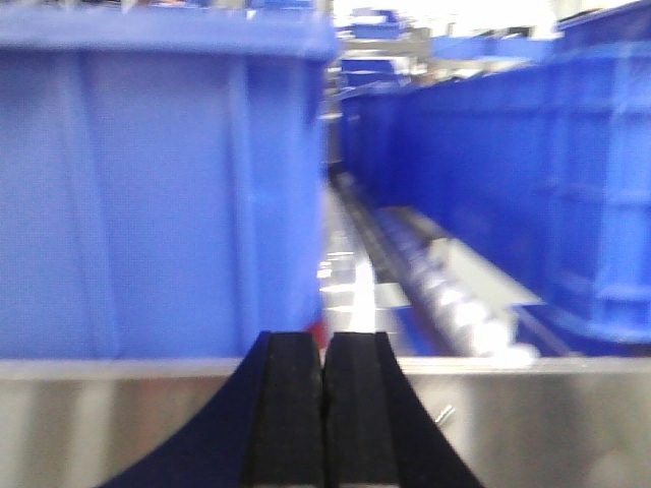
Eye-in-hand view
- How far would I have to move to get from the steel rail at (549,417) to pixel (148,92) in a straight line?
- About 219 mm.
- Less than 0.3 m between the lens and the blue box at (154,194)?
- Yes.
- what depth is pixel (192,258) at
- Around 225 mm.
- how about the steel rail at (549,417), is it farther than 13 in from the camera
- No.
